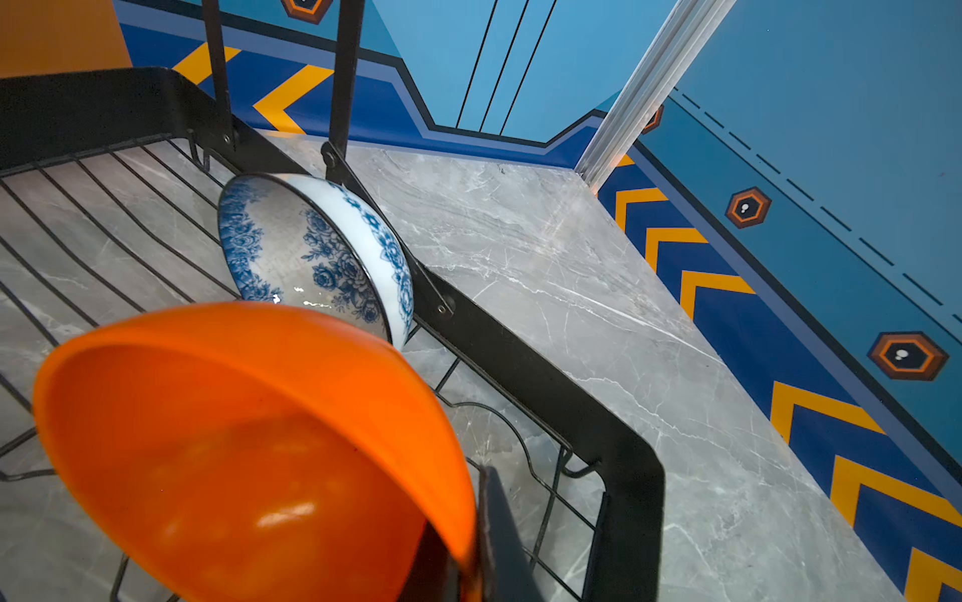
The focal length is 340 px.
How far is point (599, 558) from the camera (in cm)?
18.9
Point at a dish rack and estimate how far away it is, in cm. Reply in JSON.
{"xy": [75, 120], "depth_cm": 21.2}
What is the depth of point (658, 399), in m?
0.317
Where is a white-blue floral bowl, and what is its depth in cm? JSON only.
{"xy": [312, 252], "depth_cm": 21.6}
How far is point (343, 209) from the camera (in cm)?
14.4
